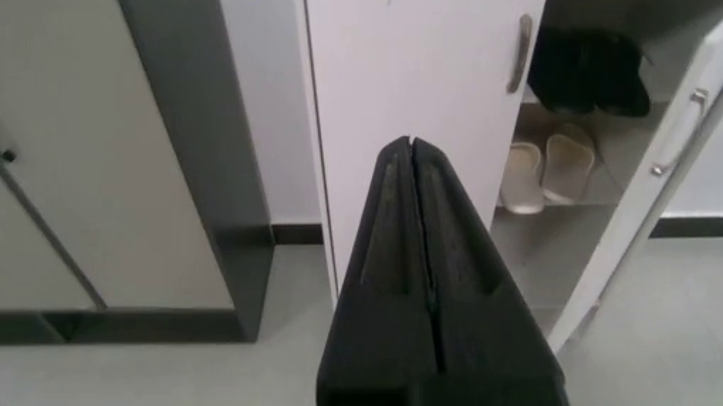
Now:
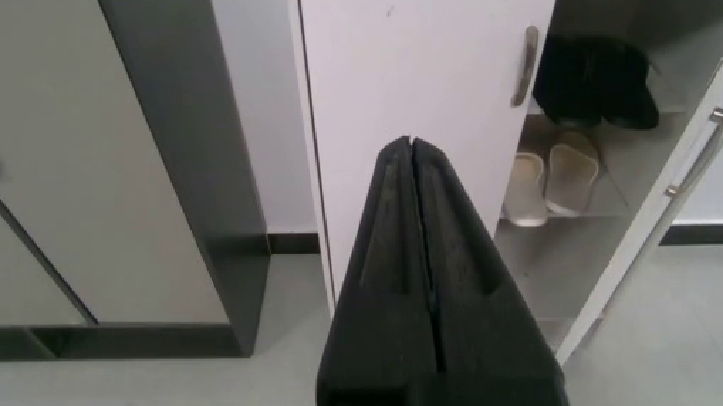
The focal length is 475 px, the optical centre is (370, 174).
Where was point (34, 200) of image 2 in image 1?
[49, 185]
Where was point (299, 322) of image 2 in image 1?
[302, 311]
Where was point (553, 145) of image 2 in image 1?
[550, 135]
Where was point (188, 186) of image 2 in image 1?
[196, 172]
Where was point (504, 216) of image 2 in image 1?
[501, 204]
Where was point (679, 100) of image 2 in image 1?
[671, 89]
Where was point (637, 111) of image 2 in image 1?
[629, 99]
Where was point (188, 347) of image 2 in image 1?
[194, 333]
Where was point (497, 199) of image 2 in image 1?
[494, 187]
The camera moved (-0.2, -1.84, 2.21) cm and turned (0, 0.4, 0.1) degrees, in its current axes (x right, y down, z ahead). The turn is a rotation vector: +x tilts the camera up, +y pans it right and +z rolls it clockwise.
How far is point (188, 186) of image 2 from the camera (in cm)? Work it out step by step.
Same point in image 1: (196, 172)
Lens distortion: small
With the camera's turn undone = (196, 172) rotated by (0, -0.4, -0.1) degrees = (192, 172)
Disparity in y = 172 - 186 = -14 px
Pixels from centre = 172 - 174 = -2 px
Depth = (focal length * move down - pixels from centre * move ahead) / disparity = (475 * (-1.84) - (-2) * 2.21) / (-14) = (-874 - (-4.42)) / (-14) = -869.58 / (-14) = 62.1 cm
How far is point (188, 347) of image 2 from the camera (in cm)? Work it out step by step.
Same point in image 1: (194, 333)
Lens distortion: small
With the camera's turn undone = (194, 333) rotated by (0, -0.4, -0.1) degrees = (190, 334)
Disparity in y = 334 - 347 = -13 px
Pixels from centre = 334 - 174 = 160 px
Depth = (focal length * move down - pixels from centre * move ahead) / disparity = (475 * (-1.84) - 160 * 2.21) / (-13) = (-874 - 353.6) / (-13) = -1227.6 / (-13) = 94.4 cm
